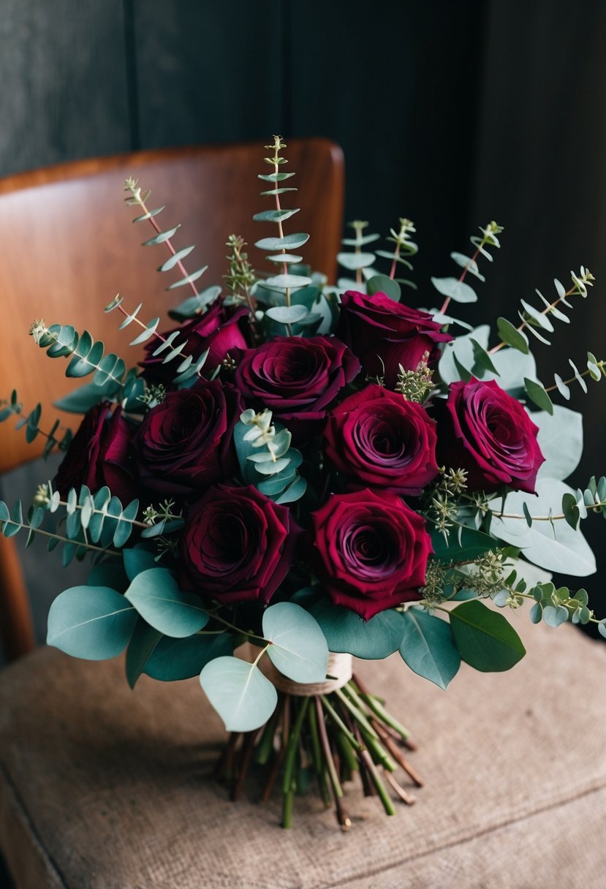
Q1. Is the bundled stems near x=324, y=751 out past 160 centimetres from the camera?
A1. no

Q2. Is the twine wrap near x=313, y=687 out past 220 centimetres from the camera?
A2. no

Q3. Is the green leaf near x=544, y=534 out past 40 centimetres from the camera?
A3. yes

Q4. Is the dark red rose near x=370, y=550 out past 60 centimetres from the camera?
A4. yes

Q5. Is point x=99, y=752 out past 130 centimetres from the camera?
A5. no

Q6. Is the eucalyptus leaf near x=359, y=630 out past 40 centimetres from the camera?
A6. yes

